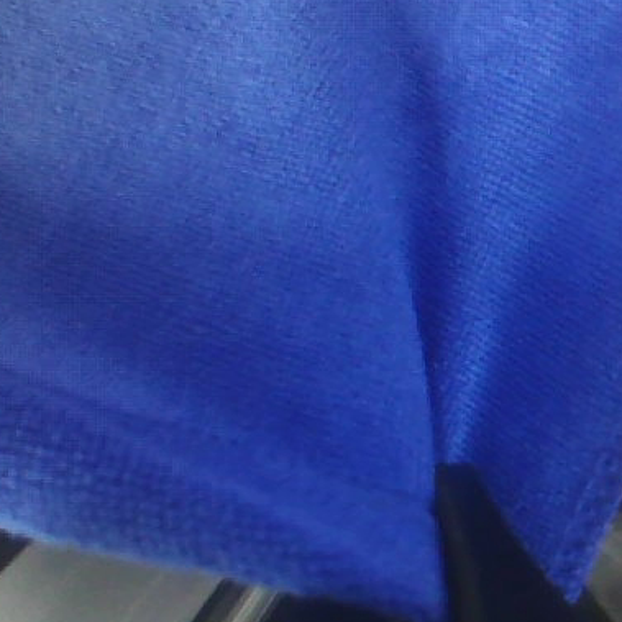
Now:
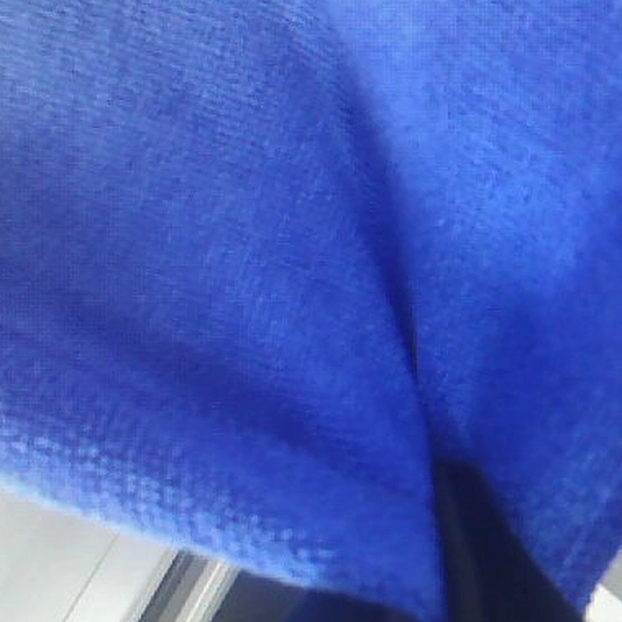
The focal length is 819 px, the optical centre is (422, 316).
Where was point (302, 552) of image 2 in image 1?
moved
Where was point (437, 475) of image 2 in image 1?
on the gripper
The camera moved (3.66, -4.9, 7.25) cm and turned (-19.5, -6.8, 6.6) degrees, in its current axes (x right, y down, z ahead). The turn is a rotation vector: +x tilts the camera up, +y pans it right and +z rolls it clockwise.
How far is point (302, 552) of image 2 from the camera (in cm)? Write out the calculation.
In image 1: it moved, so can't triangulate
Depth by eye: about 8.3 cm
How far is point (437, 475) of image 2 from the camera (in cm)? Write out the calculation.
In image 1: it moves with the camera, so can't triangulate
Depth by eye: about 11.0 cm
